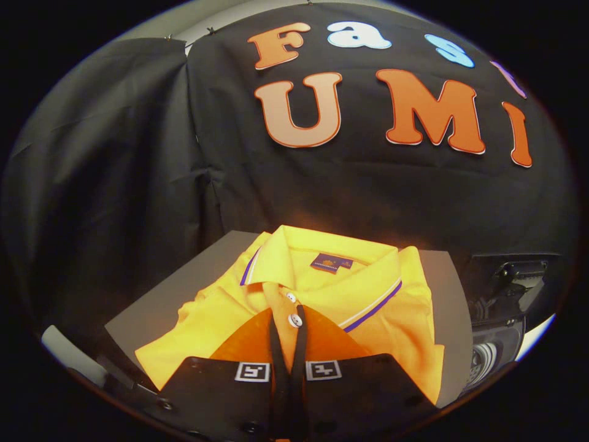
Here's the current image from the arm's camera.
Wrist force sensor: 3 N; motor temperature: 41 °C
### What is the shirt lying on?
The shirt is lying on a flat grey panel.

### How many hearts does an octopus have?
An octopus has three hearts.

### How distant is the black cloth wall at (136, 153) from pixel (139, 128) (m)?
0.108

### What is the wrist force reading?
3 N

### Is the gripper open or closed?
It looks nearly closed, with only a narrow gap between its jaws.

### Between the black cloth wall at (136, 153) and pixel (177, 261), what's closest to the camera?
black cloth wall at (136, 153)

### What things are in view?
There is a yellow polo shirt, a grey panel, colorful letters, black cloth and a gripper with two square markers.

